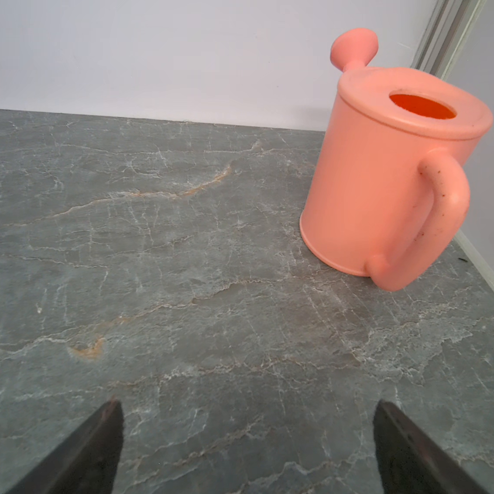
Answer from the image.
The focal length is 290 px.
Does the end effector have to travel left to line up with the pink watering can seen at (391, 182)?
No.
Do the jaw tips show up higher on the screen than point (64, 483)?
Yes.
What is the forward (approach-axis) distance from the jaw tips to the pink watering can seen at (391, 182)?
12.6 cm.
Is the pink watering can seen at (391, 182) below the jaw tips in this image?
No.
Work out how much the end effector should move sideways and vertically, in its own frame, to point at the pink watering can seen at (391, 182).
Right: 9.2 cm, up: 4.3 cm.
